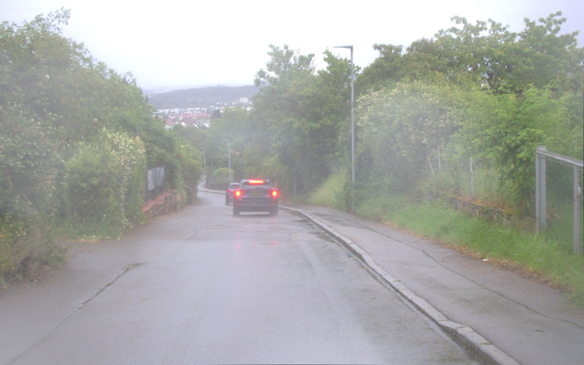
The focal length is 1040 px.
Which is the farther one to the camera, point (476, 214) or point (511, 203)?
point (476, 214)

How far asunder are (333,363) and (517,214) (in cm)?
1058

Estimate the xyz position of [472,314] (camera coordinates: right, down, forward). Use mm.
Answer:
(1947, 1434, 11117)

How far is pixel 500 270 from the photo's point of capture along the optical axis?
15.5 meters

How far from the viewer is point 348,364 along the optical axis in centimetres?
838

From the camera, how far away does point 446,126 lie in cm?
2803

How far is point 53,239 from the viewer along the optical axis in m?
15.3

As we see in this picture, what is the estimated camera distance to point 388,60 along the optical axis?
3800 cm

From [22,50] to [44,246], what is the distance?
3.01 meters

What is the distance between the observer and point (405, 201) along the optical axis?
94.1 feet

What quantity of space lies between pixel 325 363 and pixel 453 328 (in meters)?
2.28

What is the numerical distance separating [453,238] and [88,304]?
934cm

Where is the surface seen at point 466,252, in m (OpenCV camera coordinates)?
(3.04, 1.26, 18.00)

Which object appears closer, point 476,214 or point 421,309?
point 421,309

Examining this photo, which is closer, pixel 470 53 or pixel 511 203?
pixel 511 203

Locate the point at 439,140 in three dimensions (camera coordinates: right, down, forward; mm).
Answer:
(4019, -1022, 28000)

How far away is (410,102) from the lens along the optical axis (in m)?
28.8

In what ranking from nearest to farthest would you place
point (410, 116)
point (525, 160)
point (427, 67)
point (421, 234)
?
1. point (525, 160)
2. point (421, 234)
3. point (410, 116)
4. point (427, 67)

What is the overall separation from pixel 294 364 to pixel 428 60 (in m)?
29.2

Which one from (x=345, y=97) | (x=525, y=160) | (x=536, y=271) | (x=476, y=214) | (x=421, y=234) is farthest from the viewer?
(x=345, y=97)

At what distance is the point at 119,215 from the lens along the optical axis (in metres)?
24.3

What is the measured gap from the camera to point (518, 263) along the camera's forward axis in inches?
603

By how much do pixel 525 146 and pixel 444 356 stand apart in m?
8.71
